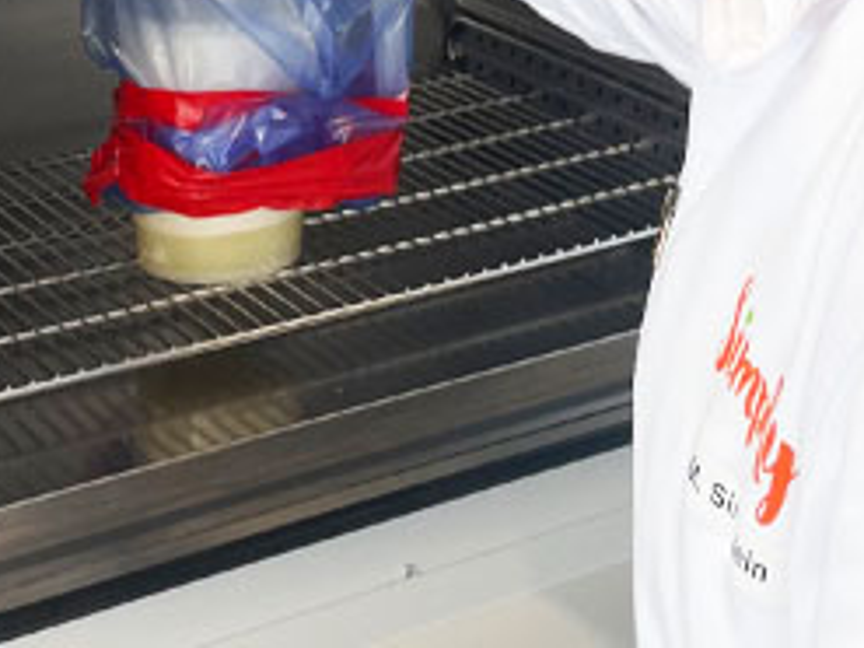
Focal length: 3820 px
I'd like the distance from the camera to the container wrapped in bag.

The depth is 213cm.

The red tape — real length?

around 17cm

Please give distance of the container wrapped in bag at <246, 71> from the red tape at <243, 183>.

~6cm

